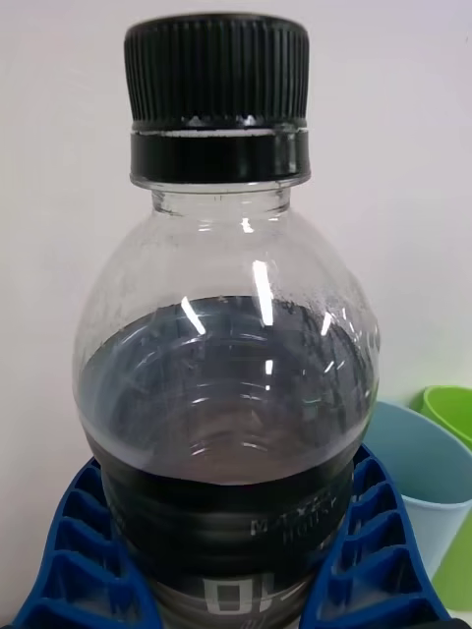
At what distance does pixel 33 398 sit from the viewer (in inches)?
11.90

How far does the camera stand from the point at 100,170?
0.263 m

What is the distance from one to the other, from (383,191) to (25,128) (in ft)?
0.988

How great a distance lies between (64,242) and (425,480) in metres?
0.427

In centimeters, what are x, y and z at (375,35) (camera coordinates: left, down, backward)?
(-11.3, -22.7, -30.9)

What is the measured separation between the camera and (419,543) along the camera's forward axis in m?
0.324

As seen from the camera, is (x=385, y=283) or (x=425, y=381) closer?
(x=385, y=283)

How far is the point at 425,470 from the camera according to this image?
0.421m

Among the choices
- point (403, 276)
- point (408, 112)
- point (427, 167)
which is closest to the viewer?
point (408, 112)

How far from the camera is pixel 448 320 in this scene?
480 mm

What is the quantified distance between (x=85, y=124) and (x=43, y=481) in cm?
28.8

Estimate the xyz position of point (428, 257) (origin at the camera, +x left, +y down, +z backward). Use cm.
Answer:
(-21.3, -6.6, -42.3)

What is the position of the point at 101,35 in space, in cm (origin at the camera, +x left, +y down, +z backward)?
(8.2, -17.3, -23.6)

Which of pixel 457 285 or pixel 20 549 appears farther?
pixel 457 285

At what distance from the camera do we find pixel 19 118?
23.4cm

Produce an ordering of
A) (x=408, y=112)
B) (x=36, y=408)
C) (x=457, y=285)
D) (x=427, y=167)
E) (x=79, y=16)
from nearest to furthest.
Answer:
(x=79, y=16) → (x=36, y=408) → (x=408, y=112) → (x=427, y=167) → (x=457, y=285)

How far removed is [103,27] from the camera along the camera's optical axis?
23.5 centimetres

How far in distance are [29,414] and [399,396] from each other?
426 mm

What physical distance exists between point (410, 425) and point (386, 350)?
89 mm

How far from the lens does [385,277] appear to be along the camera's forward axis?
0.409 metres

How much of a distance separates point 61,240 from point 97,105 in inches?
3.61

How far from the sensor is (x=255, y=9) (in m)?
0.266

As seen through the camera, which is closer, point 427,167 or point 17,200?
point 17,200
